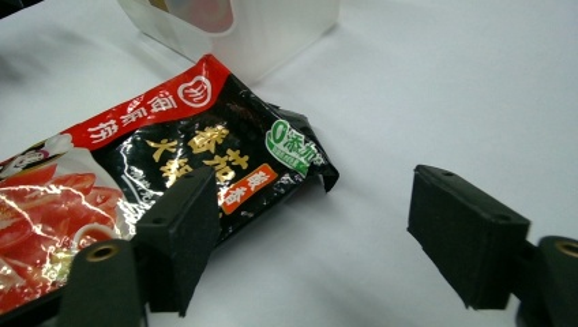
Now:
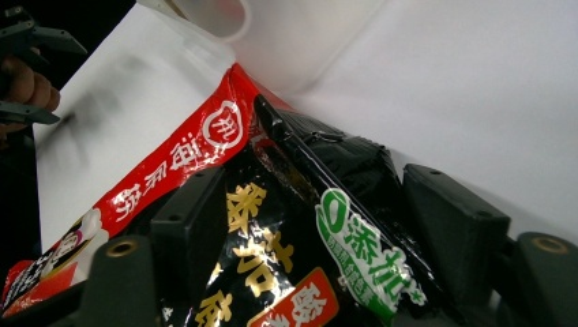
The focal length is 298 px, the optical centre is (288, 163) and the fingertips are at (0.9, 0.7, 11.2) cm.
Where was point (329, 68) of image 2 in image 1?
[269, 75]
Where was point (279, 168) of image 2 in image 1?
[239, 116]
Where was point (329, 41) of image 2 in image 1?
[273, 57]
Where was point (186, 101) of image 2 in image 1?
[142, 80]
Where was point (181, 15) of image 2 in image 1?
[162, 10]
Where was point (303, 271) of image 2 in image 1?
[254, 167]
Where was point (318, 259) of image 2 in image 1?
[264, 160]
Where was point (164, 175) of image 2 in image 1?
[145, 114]
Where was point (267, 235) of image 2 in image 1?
[229, 152]
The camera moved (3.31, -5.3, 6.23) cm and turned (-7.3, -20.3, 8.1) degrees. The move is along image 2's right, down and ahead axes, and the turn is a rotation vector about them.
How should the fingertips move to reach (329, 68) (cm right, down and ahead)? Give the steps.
In image 1: (269, 75)
Lens distortion: small
Corrected for the turn = (269, 75) rotated by (7.3, 20.3, -8.1) degrees = (362, 24)
Parallax in y = 24 - 68 = -44 px
Pixels from centre = 24 - 163 = -139 px
Depth = (focal length × move down - pixels from centre × move ahead) / parallax = (298 × (-5.3) - (-139) × 6.23) / (-44) = (-1579.4 - (-865.97)) / (-44) = -713.43 / (-44) = 16.2 cm
Right of the camera = (x - centre x) × depth / focal length = (329 - 288) × 16.2 / 298 = 2.2 cm
Down from the camera = (y - centre y) × depth / focal length = (68 - 163) × 16.2 / 298 = -5.2 cm
From the fingertips = (right, down, depth) - fingertips = (2.2, -5.2, 16.2) - (0.9, 0.7, 11.2) = (1.3, -5.9, 5.0) cm
If I closed now, would that point be between the fingertips? no
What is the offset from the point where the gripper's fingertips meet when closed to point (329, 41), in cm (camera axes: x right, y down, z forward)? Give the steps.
In image 1: (273, 57)
Lens distortion: small
Corrected for the turn = (273, 57) rotated by (7.3, 20.3, -8.1) degrees = (364, 2)
Parallax in y = 2 - 41 = -39 px
Pixels from centre = 2 - 163 = -161 px
Depth = (focal length × move down - pixels from centre × move ahead) / parallax = (298 × (-5.3) - (-161) × 6.23) / (-39) = (-1579.4 - (-1003.03)) / (-39) = -576.37 / (-39) = 14.8 cm
Right of the camera = (x - centre x) × depth / focal length = (329 - 288) × 14.8 / 298 = 2.0 cm
Down from the camera = (y - centre y) × depth / focal length = (41 - 163) × 14.8 / 298 = -6.1 cm
From the fingertips = (right, down, depth) - fingertips = (2.0, -6.1, 14.8) - (0.9, 0.7, 11.2) = (1.1, -6.8, 3.6) cm
If I closed now, would that point be between the fingertips? no
